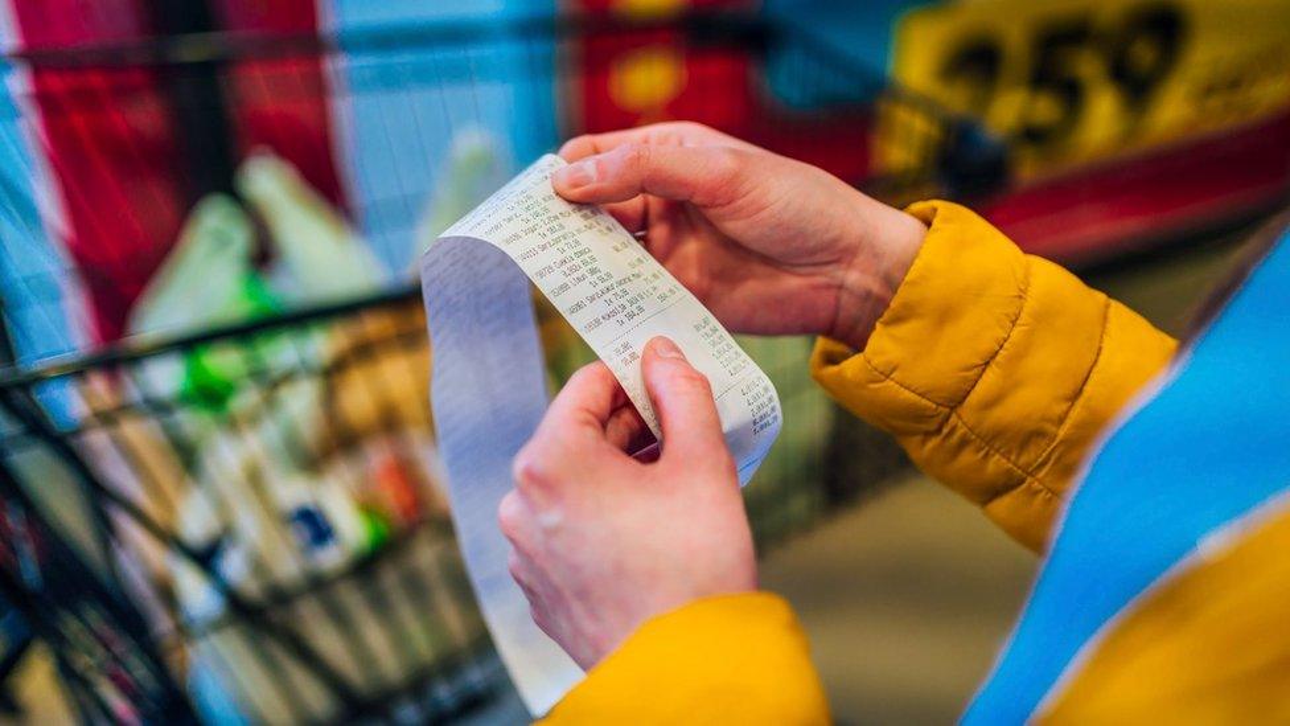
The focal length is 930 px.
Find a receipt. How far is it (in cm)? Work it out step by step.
Position in the image: (517, 389)
Edge pixels: (525, 702), (561, 159)
Size in the image = √((561 - 525)² + (702 - 159)²) = 544 px
Real size ≈ 22.5 cm
Depth = focal length · real size / size in the image = 930 · 22.5 / 544 = 38.5 cm
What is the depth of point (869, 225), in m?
0.432
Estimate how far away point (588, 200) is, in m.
0.388
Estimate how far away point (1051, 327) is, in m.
0.412
